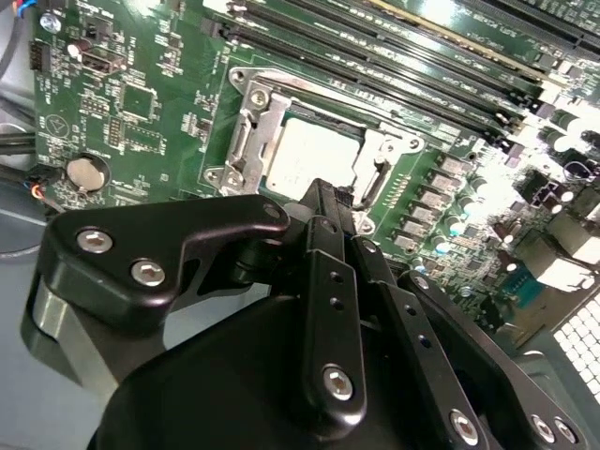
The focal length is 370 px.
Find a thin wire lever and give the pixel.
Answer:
(371,195)

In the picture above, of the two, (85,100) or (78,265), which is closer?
(78,265)

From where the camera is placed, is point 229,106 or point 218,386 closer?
point 218,386

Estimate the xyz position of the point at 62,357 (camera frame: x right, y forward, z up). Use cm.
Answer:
(-4.9, 7.5, -2.8)

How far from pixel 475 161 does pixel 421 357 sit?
0.15 metres

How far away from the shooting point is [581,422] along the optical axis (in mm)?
178

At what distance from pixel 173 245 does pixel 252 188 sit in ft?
0.41

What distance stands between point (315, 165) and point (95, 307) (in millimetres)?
140

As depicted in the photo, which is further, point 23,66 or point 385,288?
point 23,66

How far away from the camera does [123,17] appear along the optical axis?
0.544 feet

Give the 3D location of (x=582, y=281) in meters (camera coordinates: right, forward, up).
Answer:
(0.154, 0.198, -0.032)

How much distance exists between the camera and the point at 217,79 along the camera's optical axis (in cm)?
17.8

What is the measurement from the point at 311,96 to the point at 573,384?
0.20 meters

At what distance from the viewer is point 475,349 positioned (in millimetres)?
97

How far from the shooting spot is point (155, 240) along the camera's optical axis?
0.08 m

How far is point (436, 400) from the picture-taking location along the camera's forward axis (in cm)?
6.8

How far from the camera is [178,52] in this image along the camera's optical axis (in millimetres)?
173

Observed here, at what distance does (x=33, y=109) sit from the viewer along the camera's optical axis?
20.6cm
